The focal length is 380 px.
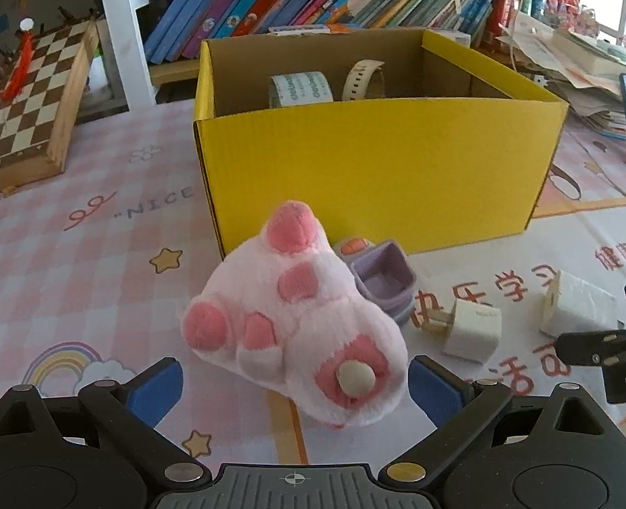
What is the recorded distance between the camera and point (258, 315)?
0.507 feet

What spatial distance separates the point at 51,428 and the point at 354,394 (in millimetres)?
109

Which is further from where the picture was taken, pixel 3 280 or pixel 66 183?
pixel 66 183

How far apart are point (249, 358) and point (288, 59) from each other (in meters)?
0.300

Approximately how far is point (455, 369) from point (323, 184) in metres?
0.127

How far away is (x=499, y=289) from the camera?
0.240 metres

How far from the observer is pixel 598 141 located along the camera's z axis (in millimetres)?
432

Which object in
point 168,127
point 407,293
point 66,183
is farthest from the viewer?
point 168,127

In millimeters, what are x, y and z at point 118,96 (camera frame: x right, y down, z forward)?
(-318, -266, 530)

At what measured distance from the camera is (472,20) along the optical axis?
55.5cm

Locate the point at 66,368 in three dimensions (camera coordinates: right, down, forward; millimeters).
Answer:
(-155, 71, 195)

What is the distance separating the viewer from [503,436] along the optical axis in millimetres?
82

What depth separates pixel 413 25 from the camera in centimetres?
55.1

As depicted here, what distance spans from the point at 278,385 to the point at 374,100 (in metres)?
0.140

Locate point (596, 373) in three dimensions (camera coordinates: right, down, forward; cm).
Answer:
(18.5, 7.4, 18.6)

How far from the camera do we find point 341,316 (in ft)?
0.498

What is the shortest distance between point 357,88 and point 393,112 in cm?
15.7

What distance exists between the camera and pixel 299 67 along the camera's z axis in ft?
1.135

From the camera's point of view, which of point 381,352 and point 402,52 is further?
point 402,52

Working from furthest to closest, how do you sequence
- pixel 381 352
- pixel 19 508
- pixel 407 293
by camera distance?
pixel 407 293, pixel 381 352, pixel 19 508

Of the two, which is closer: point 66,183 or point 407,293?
point 407,293

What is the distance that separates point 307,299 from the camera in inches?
6.10

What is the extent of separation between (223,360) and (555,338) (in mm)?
205
